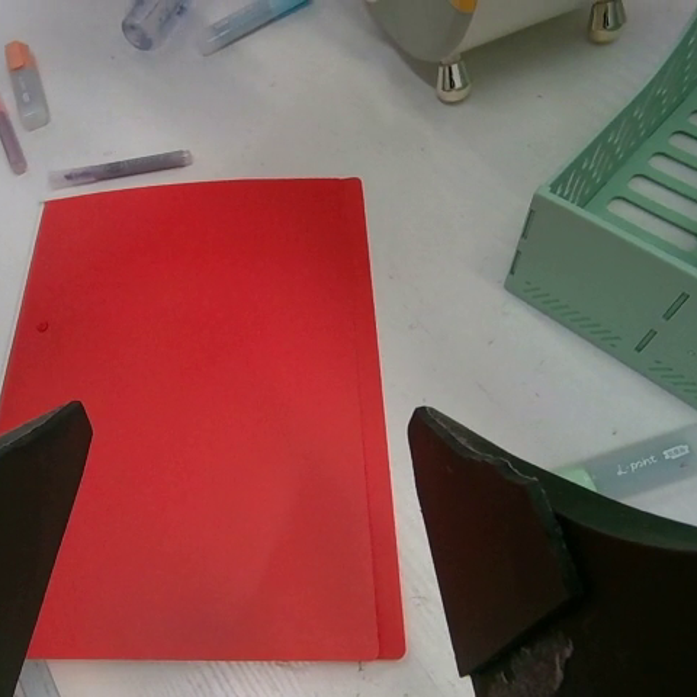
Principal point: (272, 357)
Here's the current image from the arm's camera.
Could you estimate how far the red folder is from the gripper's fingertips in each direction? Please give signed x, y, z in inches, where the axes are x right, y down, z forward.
-1.6, -1.8, 9.0

